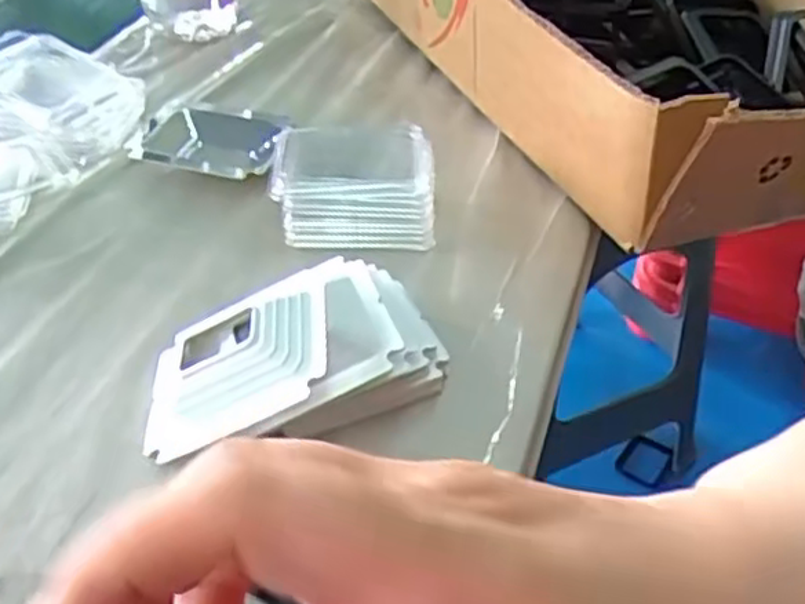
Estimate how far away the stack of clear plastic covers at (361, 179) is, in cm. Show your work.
Edge pixels: (268, 186), (434, 186)
Real size ≈ 8.0 cm
Size in pixels = 434 - 268 = 166 px
Focal length ≈ 860 px
Distance = focal length * real size / size in pixels = 860 * 8.0 / 166 = 41.4 cm
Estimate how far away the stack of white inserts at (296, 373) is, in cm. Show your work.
Edge pixels: (143, 451), (445, 348)
Real size ≈ 12.1 cm
Size in pixels = sqrt((445 - 143)^2 + (451 - 348)^2) = 319 px
Distance = focal length * real size / size in pixels = 860 * 12.1 / 319 = 32.6 cm
